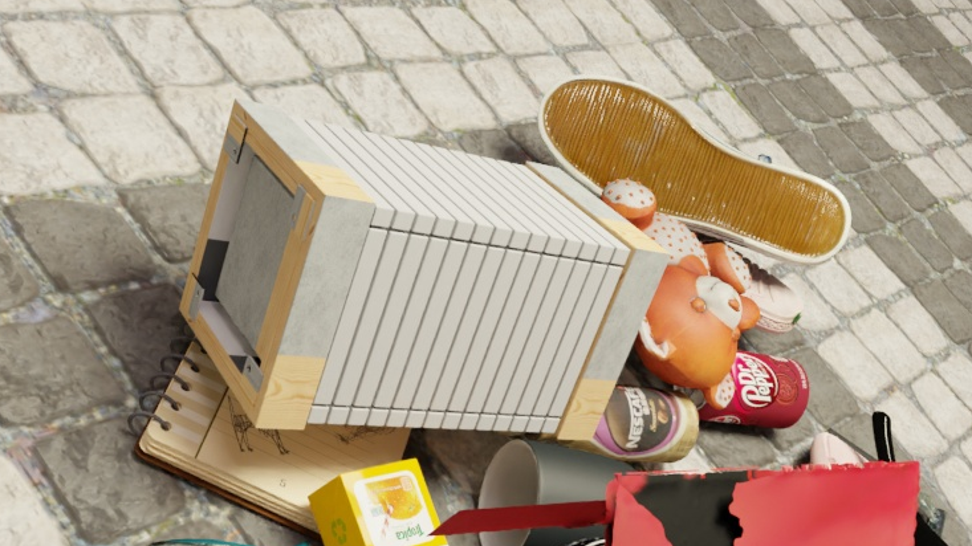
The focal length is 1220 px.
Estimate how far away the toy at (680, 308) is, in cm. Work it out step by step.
Opposite edges: (637, 181), (684, 388)
Actual size across the line of sight ≈ 16.9 cm
Apparent size = √((684 − 637)² + (388 − 181)²) = 212 px
Depth = focal length × actual size ÷ apparent size = 1220 × 16.9 ÷ 212 = 97.3 cm
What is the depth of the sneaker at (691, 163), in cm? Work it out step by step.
Opposite edges: (543, 101), (847, 240)
Actual size across the line of sight ≈ 30.5 cm
Apparent size = √((847 − 543)² + (240 − 101)²) = 334 px
Depth = focal length × actual size ÷ apparent size = 1220 × 30.5 ÷ 334 = 111.4 cm
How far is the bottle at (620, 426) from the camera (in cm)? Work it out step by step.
Opposite edges: (560, 443), (697, 412)
Actual size across the line of sight ≈ 10.7 cm
Apparent size = √((697 − 560)² + (443 − 412)²) = 140 px
Depth = focal length × actual size ÷ apparent size = 1220 × 10.7 ÷ 140 = 93.2 cm
